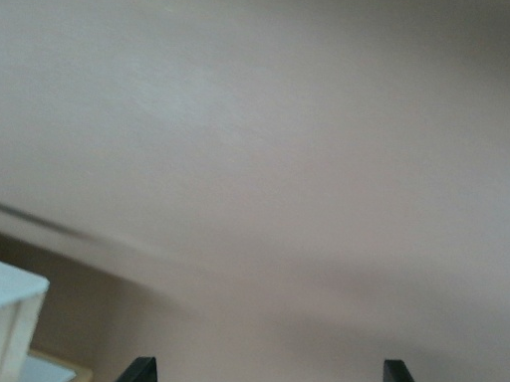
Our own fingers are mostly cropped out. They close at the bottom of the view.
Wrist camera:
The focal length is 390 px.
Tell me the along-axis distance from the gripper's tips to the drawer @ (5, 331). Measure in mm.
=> approx. 132 mm
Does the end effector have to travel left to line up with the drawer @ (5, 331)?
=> yes
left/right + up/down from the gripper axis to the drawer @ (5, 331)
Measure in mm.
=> 217 mm left / 37 mm down
